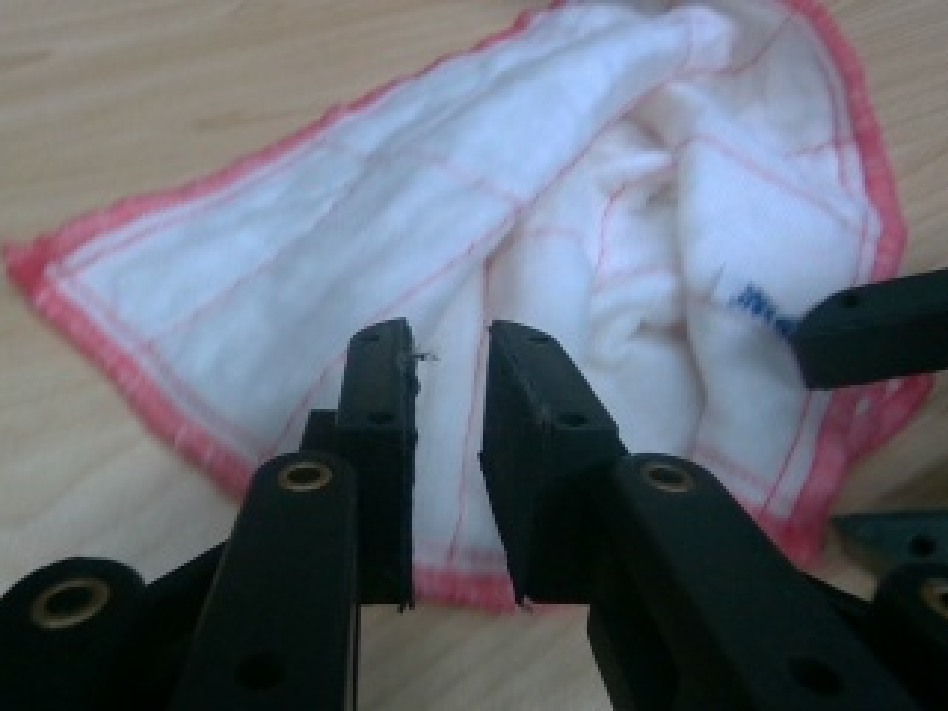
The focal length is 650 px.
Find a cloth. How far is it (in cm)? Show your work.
Pixel: (611, 185)
Edge pixels: (104, 370), (903, 247)
Span in pixels = √((903 − 104)² + (370 − 247)²) = 808 px
True span ≈ 20.7 cm
Depth = focal length × true span ÷ span in pixels = 650 × 20.7 ÷ 808 = 16.7 cm
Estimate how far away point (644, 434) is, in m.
0.153
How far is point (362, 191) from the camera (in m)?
0.172
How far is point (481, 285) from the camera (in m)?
0.164
